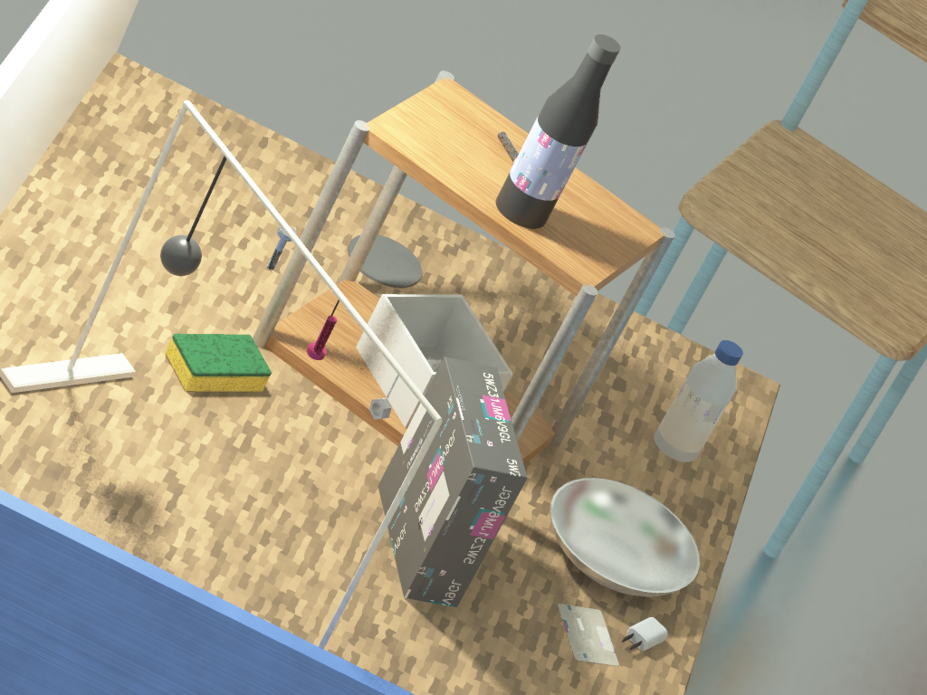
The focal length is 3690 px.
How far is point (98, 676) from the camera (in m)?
3.623
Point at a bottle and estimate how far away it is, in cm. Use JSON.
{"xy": [557, 140], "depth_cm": 390.1}
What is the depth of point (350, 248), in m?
4.381
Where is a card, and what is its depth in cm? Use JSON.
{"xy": [587, 634], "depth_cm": 399.9}
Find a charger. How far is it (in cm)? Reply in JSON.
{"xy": [646, 633], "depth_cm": 401.2}
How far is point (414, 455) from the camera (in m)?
3.973
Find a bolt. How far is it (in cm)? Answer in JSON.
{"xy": [318, 347], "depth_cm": 364.4}
